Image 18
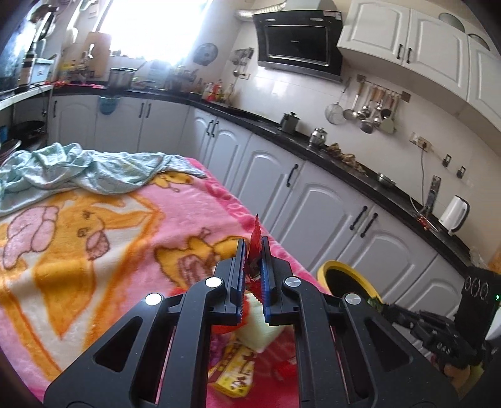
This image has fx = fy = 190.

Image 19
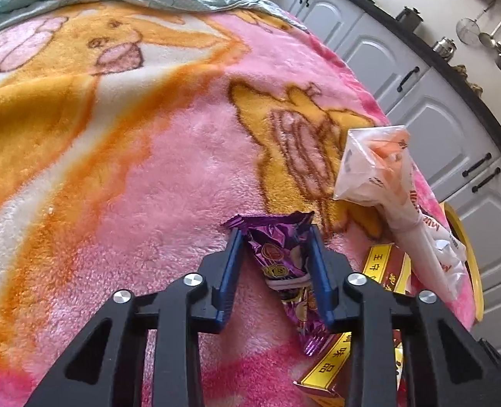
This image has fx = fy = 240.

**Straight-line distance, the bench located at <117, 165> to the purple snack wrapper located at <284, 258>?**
The distance is about 10.8 cm.

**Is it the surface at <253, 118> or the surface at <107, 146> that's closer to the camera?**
The surface at <107, 146>.

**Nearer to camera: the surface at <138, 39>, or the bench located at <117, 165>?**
Looks like the bench located at <117, 165>.

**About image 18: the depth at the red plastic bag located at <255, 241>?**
10.4 cm.

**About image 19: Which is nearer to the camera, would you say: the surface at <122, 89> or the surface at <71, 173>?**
The surface at <71, 173> is closer to the camera.

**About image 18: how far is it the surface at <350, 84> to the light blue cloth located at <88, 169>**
Roughly 163.1 cm.

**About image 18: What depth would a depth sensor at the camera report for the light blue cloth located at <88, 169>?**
Looks like 37.0 cm.

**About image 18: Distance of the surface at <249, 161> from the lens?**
It's about 117.4 cm away.

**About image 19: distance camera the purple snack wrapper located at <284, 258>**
11.5 cm from the camera.

